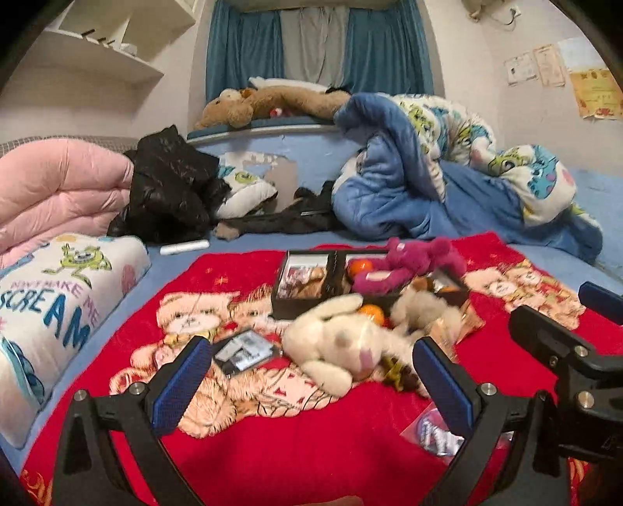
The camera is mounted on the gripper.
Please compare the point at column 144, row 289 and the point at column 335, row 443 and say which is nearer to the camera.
the point at column 335, row 443
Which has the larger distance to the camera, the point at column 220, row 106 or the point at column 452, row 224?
the point at column 220, row 106
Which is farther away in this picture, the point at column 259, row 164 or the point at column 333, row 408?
the point at column 259, row 164
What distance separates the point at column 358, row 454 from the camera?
14.0 centimeters
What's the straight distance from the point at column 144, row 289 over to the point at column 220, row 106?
113.5 centimeters
